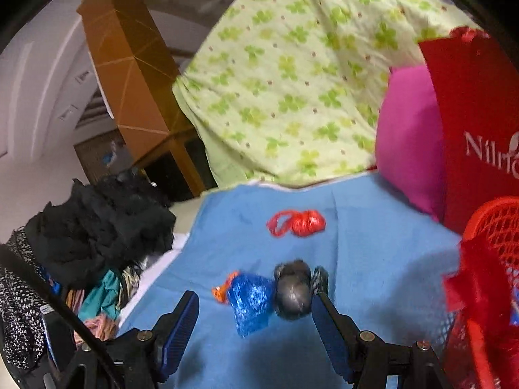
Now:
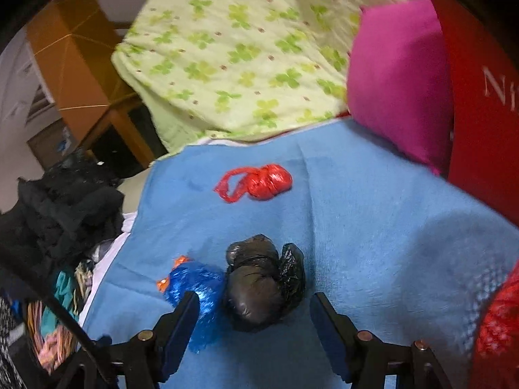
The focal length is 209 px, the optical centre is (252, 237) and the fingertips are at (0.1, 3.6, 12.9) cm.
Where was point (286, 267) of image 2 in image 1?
[315, 282]
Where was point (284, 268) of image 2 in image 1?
[314, 283]
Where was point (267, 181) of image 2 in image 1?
[307, 223]
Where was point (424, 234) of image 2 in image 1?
[416, 265]
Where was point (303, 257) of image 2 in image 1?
[328, 277]
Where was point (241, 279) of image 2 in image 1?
[284, 286]
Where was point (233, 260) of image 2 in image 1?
[280, 274]
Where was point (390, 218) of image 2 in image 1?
[393, 253]
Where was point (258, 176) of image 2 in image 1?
[301, 219]
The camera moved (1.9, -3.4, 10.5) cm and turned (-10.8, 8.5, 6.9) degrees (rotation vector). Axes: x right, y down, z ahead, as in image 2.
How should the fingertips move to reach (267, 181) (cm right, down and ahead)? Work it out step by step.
In image 1: (307, 223)
Lens distortion: small
With the camera's turn undone = (307, 223) rotated by (10.8, -8.5, -6.9) degrees = (272, 179)
Shift in x = 272 - 267 = 5 px, too small to triangulate
Depth by eye ≈ 32.0 cm
Right of the camera ≈ 2.4 cm
Down from the camera ≈ -8.7 cm
Offset = (right, down, depth) - fingertips = (2.4, -8.7, 32.0) - (0.1, 3.6, 12.9) = (2.3, -12.3, 19.1) cm
Would the fingertips close on that exact spot? no
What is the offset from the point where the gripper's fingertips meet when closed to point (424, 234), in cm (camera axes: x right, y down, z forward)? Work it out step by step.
In image 1: (416, 265)
Lens distortion: too large to triangulate
Depth by eye ≈ 18.0 cm
Right of the camera ≈ 19.8 cm
Down from the camera ≈ -0.3 cm
Offset = (right, down, depth) - fingertips = (19.8, -0.3, 18.0) - (0.1, 3.6, 12.9) = (19.7, -3.9, 5.1) cm
Would the fingertips close on that exact spot? no
